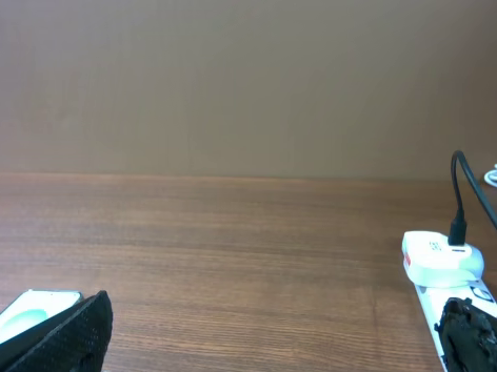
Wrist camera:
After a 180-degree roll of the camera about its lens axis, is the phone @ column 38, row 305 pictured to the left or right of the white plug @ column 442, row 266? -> Right
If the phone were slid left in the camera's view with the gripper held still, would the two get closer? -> No
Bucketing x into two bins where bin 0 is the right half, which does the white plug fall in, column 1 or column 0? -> Column 0
